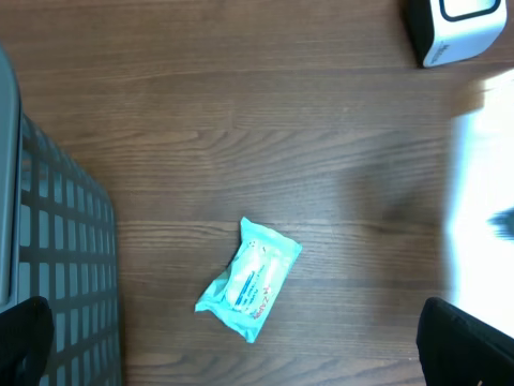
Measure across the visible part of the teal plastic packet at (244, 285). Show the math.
True size ~ 12.3 cm
Edge pixels: (225, 323), (273, 230)
Size in pixels = sqrt((273 - 225)**2 + (323 - 230)**2) = 105 px
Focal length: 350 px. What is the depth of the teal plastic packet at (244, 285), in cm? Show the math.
Depth = focal length * true size / size in pixels = 350 * 12.3 / 105 = 41.0 cm
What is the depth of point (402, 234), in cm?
43.0
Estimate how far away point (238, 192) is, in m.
0.455
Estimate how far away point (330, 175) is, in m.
0.451
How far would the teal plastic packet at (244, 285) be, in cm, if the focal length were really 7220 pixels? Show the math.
Depth = focal length * true size / size in pixels = 7220 * 12.3 / 105 = 845.8 cm
